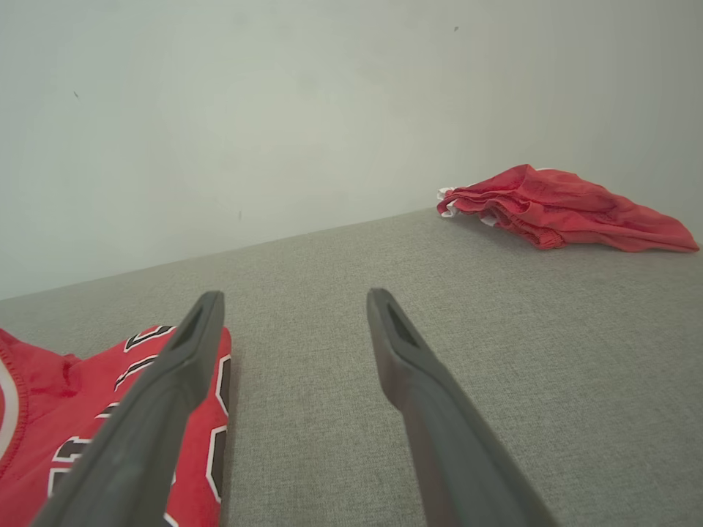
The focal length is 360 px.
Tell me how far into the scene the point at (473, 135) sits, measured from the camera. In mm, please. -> 634 millimetres
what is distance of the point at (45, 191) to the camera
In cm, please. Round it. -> 57 centimetres
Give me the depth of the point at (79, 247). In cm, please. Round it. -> 62 centimetres
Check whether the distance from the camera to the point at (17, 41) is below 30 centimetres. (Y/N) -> N
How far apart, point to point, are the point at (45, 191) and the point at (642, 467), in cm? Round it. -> 81 centimetres
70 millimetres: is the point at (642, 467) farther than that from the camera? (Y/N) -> Y
